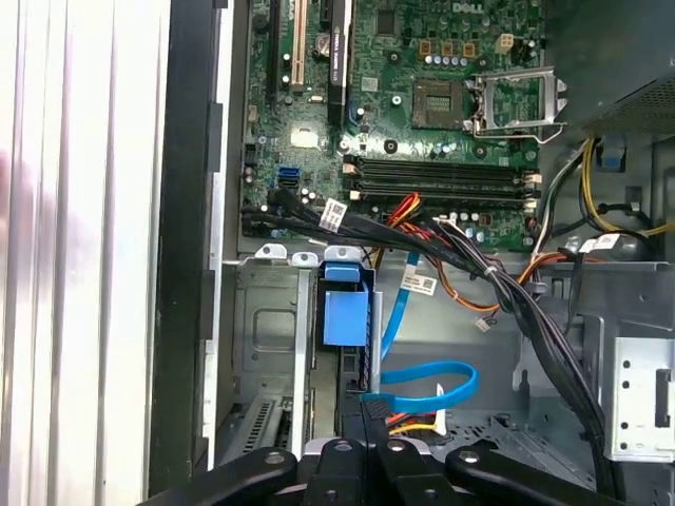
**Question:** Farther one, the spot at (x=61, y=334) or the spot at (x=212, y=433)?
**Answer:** spot at (x=61, y=334)

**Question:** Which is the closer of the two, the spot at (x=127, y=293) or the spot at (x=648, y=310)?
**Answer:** spot at (x=648, y=310)

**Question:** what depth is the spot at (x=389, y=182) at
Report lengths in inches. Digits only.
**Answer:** 13.4

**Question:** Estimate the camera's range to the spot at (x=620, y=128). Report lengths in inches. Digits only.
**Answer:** 12.4

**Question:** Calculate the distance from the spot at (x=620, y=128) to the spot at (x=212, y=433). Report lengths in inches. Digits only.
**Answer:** 13.7

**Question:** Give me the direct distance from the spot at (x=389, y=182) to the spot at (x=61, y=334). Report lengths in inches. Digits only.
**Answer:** 12.0

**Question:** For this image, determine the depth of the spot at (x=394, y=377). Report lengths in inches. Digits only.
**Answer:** 9.9

